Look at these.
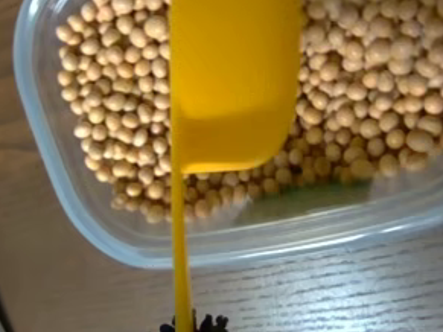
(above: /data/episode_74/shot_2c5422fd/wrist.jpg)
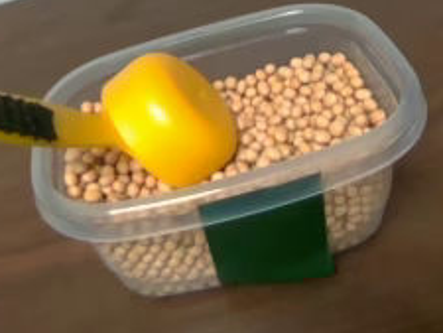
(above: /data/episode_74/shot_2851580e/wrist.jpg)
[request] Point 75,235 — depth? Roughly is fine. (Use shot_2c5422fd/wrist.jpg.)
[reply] approximately 11 in
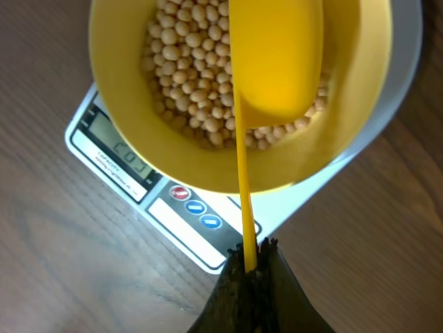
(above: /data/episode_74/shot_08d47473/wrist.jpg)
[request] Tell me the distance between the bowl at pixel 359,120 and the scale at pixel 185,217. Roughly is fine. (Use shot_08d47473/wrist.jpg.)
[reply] approximately 5 in
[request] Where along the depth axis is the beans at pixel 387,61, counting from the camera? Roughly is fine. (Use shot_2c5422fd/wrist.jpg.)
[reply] approximately 7 in
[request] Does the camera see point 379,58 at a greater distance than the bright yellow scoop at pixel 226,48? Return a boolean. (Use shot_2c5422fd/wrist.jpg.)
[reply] true
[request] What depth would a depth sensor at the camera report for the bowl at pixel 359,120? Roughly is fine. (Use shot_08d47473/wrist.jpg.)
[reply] approximately 5 in
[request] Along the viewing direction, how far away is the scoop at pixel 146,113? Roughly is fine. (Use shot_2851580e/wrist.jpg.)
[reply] approximately 10 in
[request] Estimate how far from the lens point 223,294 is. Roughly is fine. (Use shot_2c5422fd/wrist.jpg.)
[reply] approximately 10 in
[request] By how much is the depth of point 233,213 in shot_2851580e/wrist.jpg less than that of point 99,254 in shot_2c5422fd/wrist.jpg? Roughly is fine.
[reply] 2 in
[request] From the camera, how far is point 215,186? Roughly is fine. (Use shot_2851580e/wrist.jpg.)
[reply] approximately 9 in
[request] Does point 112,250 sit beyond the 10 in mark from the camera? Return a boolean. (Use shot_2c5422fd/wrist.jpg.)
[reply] false
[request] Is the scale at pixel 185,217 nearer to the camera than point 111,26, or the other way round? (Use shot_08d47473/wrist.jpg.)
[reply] point 111,26
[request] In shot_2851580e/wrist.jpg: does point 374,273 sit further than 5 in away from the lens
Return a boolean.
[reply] true
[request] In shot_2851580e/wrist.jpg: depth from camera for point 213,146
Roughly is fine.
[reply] approximately 11 in
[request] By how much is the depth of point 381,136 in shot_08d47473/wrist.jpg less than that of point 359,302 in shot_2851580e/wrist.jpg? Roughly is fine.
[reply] 3 in
